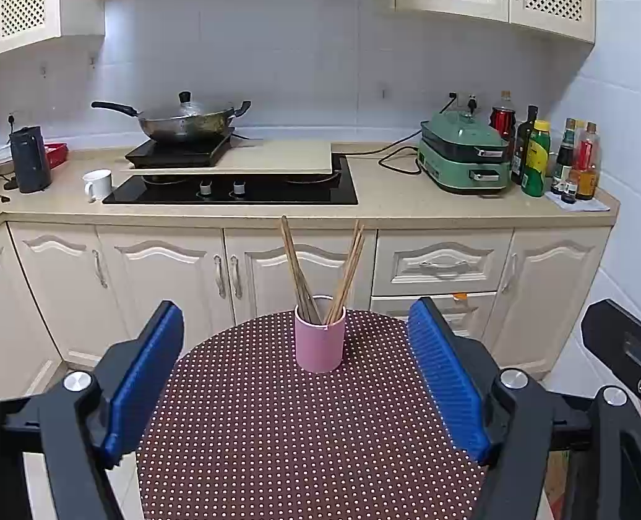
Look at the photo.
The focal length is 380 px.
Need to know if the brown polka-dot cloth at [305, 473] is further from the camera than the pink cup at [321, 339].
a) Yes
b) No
b
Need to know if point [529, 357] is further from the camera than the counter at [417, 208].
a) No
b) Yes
b
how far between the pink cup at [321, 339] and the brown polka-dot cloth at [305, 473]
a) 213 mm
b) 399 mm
a
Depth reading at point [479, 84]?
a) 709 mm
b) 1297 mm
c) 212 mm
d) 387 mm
b
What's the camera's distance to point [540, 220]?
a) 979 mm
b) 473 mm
a
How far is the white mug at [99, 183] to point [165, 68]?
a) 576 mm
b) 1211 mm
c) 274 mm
a
